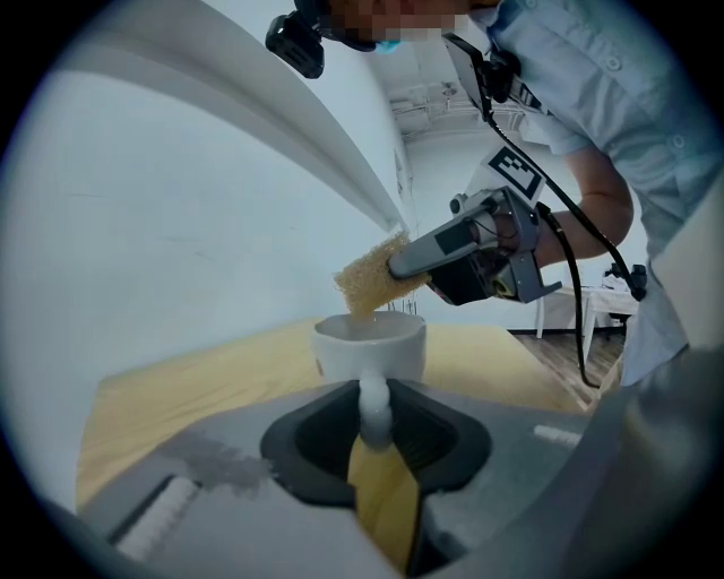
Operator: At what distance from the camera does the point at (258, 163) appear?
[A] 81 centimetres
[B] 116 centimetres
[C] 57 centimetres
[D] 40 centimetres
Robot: D
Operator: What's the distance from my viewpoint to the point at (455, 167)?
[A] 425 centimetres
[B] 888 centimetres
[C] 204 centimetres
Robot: C
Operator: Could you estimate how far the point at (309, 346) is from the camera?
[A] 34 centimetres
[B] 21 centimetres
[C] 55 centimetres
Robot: A
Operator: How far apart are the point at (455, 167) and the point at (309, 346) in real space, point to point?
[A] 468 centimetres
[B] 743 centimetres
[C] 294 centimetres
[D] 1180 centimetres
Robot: C
